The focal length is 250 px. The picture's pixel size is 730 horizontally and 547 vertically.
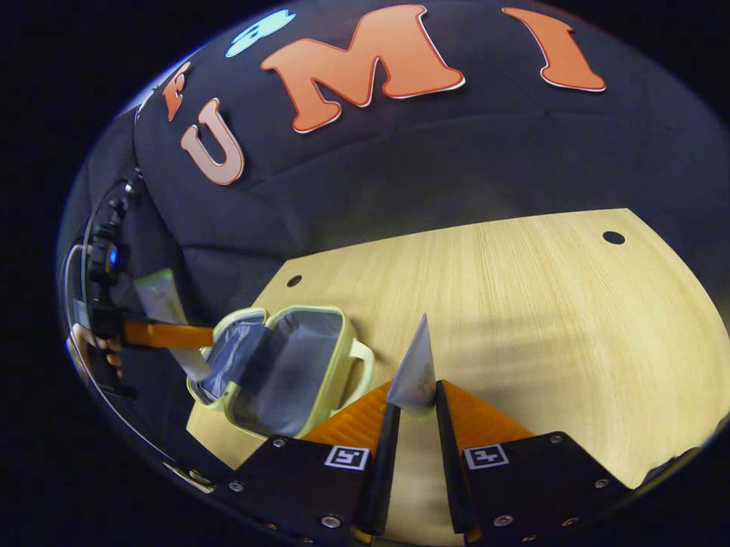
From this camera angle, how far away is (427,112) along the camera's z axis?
1.172 feet

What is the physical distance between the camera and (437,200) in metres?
0.53

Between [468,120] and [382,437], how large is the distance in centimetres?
52.3

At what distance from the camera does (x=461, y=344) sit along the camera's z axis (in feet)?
1.11

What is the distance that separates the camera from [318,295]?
0.61 meters

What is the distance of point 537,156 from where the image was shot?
1.166 feet

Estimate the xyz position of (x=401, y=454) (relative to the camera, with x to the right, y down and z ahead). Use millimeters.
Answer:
(32, 271, 235)

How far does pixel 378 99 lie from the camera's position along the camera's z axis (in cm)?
35.3

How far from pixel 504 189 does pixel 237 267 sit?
0.91m

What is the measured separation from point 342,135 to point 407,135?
0.14m

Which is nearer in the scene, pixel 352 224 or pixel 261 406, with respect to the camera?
pixel 261 406

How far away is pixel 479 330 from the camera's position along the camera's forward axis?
343 mm

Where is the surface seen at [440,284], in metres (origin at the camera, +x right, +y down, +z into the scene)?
(0.148, 0.024, 0.461)

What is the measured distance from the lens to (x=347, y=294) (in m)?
0.56

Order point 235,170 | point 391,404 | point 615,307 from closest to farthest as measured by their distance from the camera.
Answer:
1. point 391,404
2. point 615,307
3. point 235,170

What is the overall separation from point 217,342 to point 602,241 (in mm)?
951

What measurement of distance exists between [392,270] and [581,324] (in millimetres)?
413

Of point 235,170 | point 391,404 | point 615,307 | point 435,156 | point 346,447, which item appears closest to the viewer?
point 346,447

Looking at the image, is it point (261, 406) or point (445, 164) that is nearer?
point (261, 406)

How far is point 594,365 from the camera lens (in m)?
0.19

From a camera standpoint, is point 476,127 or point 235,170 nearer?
point 476,127

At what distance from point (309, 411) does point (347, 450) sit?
32.0 centimetres

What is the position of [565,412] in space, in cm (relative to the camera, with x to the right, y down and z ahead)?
(23.4, 19.8, 17.3)
